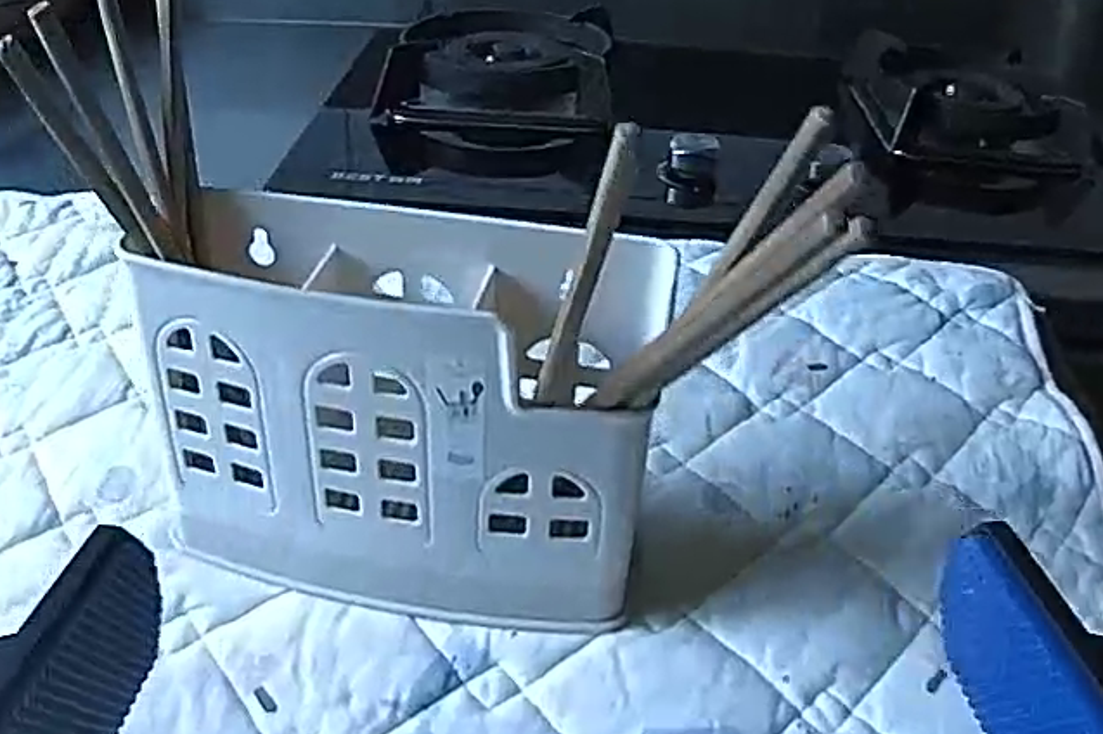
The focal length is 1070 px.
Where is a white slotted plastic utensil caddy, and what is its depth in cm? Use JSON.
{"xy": [348, 364], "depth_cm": 34.9}
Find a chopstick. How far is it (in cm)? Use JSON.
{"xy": [560, 348], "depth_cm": 35.1}
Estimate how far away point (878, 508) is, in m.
0.46
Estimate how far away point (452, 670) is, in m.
0.38
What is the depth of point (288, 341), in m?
0.35
